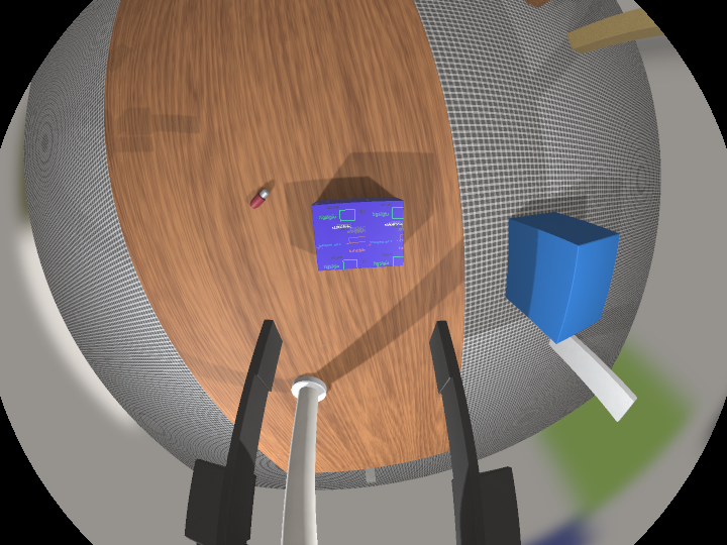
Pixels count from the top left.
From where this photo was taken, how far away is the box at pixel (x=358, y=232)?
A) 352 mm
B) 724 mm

A

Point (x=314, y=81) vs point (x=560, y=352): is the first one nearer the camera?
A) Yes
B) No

A

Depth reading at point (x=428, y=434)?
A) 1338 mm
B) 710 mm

B

